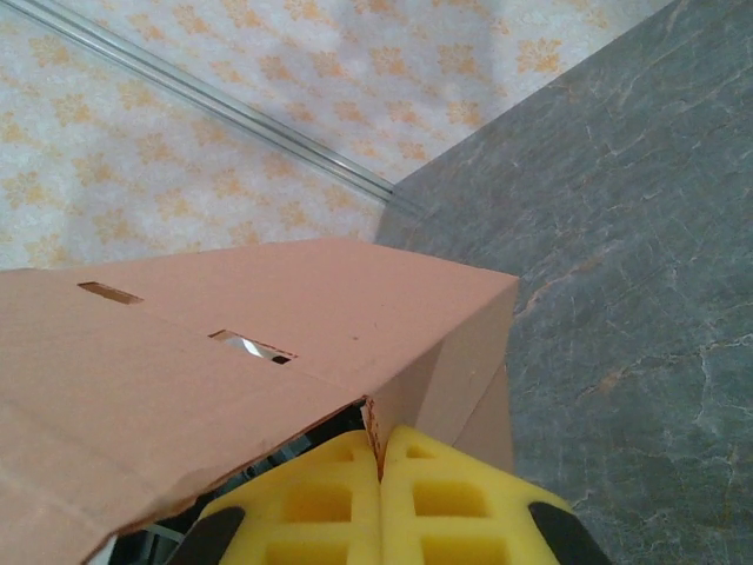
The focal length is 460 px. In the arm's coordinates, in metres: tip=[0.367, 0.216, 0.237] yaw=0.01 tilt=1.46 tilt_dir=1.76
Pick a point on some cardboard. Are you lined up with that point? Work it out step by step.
Cardboard: pixel (132, 411)
Going straight down, the gripper lands at: (383, 451)
Offset right in the picture ≈ 0.008 m (measured in the arm's xy plane; from this camera angle, the point appears left of the landing spot)
Offset up in the picture ≈ -0.013 m (measured in the arm's xy plane; from this camera angle, the point appears above the landing spot)
Picture right, in the arm's axes = (cos(yaw), sin(yaw)) = (cos(0.01), sin(0.01)) = (1.000, 0.010)
Picture up, in the arm's axes = (-sin(yaw), cos(yaw)) = (-0.010, 1.000)
Move = offset right * picture right + offset up * picture up = 0.008 * (1.000, 0.010) + (-0.013) * (-0.010, 1.000) = (0.008, -0.013) m
New position = tip + move = (0.367, 0.216) + (0.008, -0.013) = (0.375, 0.203) m
Distance to move = sqrt(0.008^2 + (-0.013)^2) = 0.015 m
Lined up (within 0.02 m)? 0.015 < 0.02, so yes
